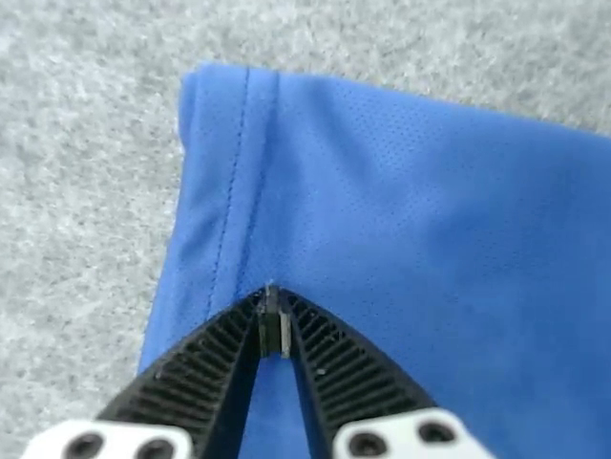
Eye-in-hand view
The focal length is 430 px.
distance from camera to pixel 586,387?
12.1 cm.
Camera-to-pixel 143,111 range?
12.5 cm.
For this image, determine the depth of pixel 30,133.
12.6 cm.
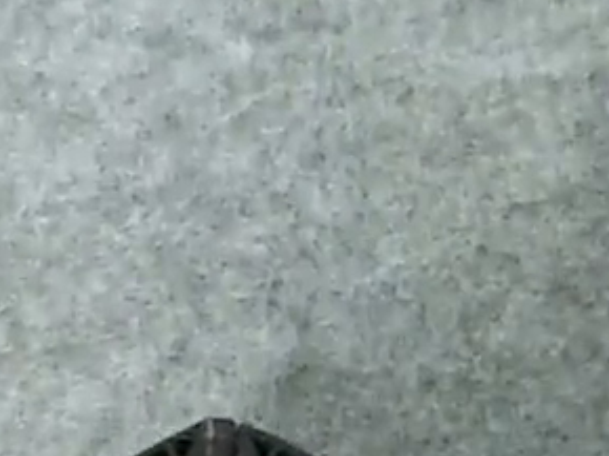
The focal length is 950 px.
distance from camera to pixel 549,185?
13.7 cm.
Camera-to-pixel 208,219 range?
14.4 cm.
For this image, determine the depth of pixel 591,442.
13.1 cm.
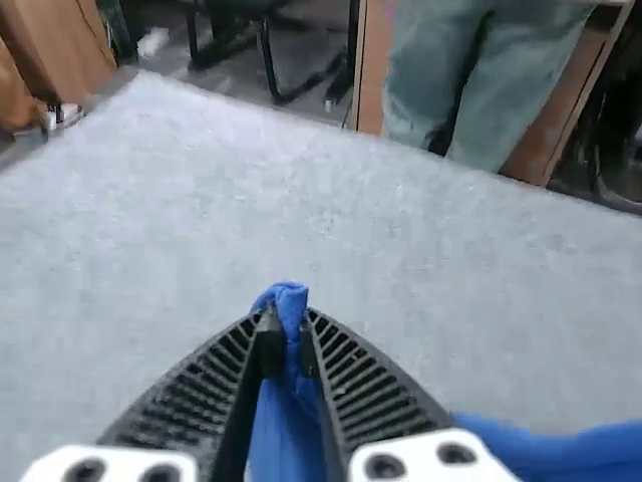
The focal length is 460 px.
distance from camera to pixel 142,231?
43.5 cm.
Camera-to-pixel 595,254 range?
40.9 cm.
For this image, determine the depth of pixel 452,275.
39.3 cm.
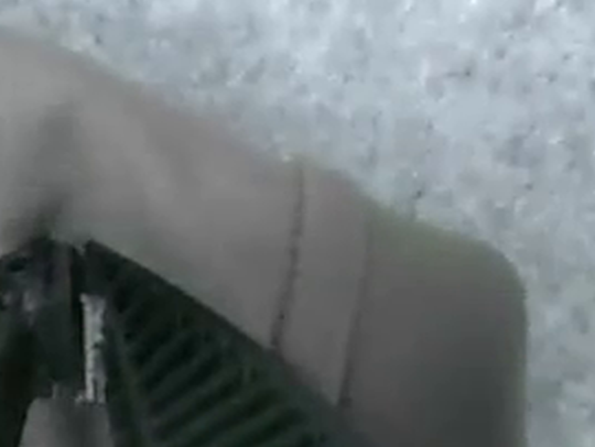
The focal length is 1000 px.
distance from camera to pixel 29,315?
11.6 cm.
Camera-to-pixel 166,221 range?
11.7 cm.
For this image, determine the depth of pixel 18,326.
11.3 cm.
